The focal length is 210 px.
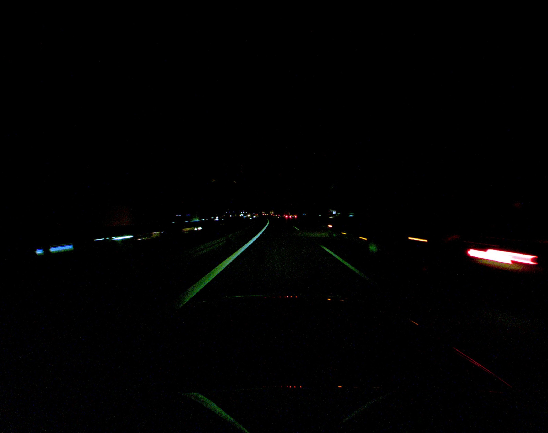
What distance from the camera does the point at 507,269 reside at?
2924mm

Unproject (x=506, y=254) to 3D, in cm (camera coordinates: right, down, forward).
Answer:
(299, 50, 269)

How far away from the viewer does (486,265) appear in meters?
2.90

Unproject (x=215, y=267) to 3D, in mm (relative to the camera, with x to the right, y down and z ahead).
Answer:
(-1889, 1557, 6183)

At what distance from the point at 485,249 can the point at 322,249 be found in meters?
6.33

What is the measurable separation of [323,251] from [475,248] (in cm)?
577

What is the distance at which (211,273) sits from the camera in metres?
5.62

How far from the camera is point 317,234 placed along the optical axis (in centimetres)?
1654

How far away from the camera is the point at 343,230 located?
9.25 m

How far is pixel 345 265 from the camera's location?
6188 millimetres

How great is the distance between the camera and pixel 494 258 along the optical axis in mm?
2901

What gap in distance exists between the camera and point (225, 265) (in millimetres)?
6447

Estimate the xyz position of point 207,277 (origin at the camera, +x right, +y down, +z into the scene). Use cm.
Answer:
(-178, 156, 519)

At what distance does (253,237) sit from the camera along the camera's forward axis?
15140 millimetres
